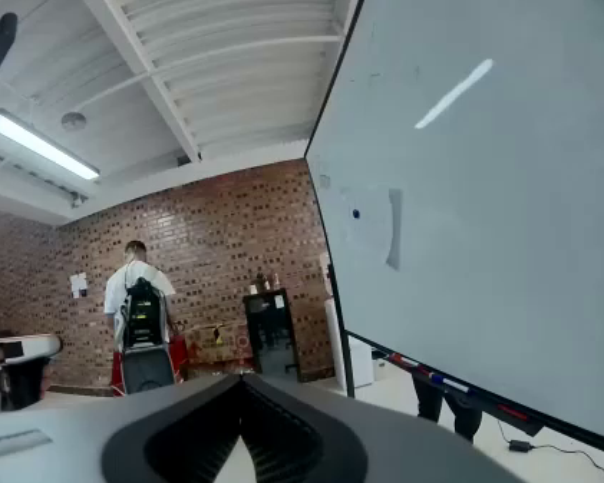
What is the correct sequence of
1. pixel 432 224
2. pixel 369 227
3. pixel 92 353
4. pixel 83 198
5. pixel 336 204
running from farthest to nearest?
pixel 83 198 > pixel 92 353 > pixel 336 204 > pixel 369 227 > pixel 432 224

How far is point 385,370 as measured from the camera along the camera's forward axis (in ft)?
6.044

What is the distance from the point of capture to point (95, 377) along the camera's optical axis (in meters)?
1.524

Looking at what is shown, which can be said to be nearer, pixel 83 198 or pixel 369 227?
pixel 369 227

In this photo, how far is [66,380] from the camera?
139.7 centimetres

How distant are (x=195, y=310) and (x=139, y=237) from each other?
1.049 metres

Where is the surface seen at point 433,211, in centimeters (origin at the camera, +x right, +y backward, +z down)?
(27.5, -44.6, -6.6)

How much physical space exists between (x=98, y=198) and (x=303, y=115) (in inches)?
102.61

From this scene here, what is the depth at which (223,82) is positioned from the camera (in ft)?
5.149

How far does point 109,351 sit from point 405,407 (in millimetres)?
2980

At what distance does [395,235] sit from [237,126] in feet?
7.158

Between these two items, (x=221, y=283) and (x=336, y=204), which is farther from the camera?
(x=221, y=283)

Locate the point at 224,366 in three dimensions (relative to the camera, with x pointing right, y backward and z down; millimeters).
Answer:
(-612, -1557, 1053)

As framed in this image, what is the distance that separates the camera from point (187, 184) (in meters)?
2.146

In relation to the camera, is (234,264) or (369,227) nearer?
(369,227)

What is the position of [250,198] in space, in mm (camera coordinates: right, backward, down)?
(-523, -2228, -459)

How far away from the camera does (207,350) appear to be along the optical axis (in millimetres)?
1544

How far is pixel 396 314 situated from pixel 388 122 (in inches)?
19.31

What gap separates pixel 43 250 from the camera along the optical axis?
164.7cm

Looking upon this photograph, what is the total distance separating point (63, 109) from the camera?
882 millimetres

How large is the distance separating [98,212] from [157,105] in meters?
1.623

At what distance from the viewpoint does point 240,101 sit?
1.839 m

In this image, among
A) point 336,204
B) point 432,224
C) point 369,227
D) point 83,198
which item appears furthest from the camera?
point 83,198
